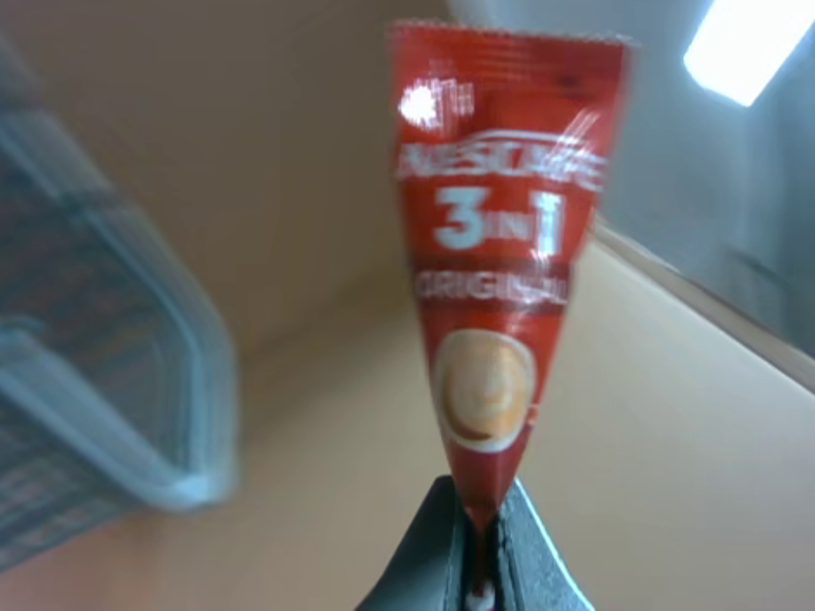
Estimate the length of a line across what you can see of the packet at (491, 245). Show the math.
Real span: about 6.7 cm
Endpoints: (467, 510), (511, 34)
Apparent span = sqrt((511 - 467)^2 + (510 - 34)^2) = 478 px
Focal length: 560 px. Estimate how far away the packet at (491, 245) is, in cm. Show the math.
Depth = focal length * real span / apparent span = 560 * 6.7 / 478 = 7.8 cm
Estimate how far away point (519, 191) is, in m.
0.08
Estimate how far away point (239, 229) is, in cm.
71.1
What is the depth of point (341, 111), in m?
0.69
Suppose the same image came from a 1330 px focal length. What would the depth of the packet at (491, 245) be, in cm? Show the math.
Depth = focal length * real span / apparent span = 1330 * 6.7 / 478 = 18.6 cm
